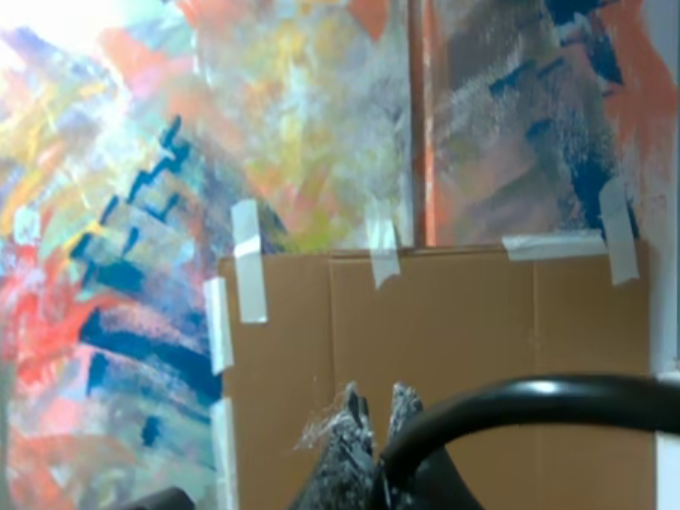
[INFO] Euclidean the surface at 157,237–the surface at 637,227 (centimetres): 86.1
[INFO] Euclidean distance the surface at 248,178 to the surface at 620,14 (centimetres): 72.4
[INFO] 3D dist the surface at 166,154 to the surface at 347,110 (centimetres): 32.9
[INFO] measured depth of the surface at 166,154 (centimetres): 88.4
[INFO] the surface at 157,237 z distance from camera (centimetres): 89.3
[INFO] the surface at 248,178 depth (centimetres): 88.1
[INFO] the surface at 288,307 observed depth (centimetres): 88.8
